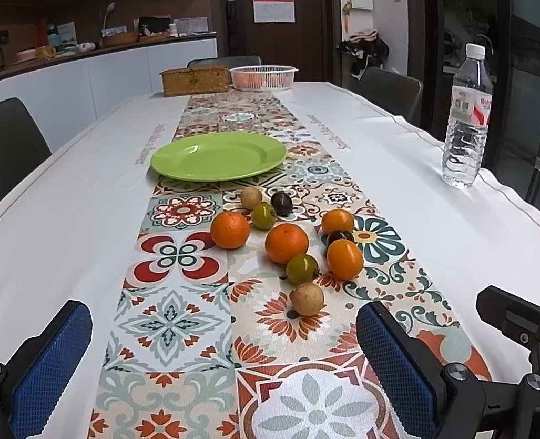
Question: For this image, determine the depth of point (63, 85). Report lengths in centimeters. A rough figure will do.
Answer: Roughly 141 cm.

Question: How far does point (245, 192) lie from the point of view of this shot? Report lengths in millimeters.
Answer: Roughly 384 mm.

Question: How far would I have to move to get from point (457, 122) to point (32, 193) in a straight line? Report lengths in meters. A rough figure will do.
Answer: Roughly 0.70 m.

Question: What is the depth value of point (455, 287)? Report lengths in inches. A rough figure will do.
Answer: Roughly 11 in.

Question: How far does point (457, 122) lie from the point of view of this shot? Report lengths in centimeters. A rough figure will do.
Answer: Roughly 42 cm.

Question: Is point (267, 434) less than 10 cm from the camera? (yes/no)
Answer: No.

